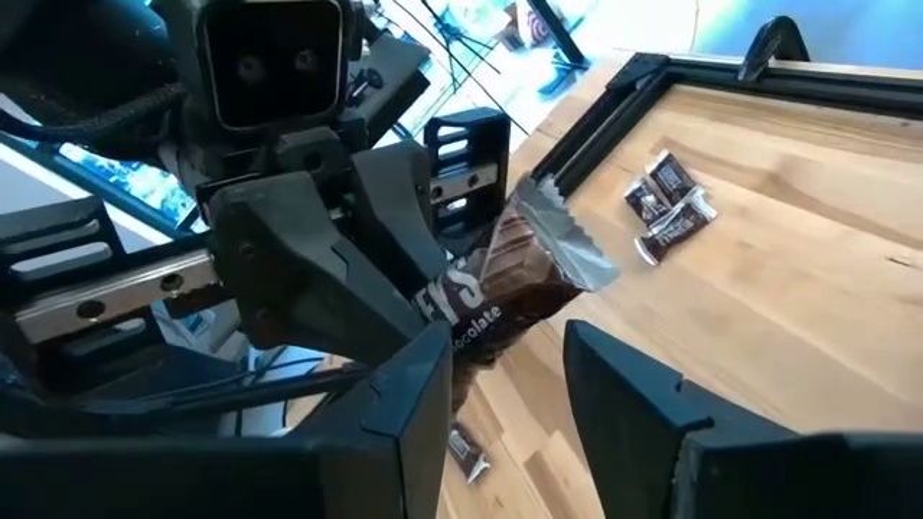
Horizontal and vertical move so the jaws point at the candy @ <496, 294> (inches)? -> left: 0.2 in; up: 0.4 in
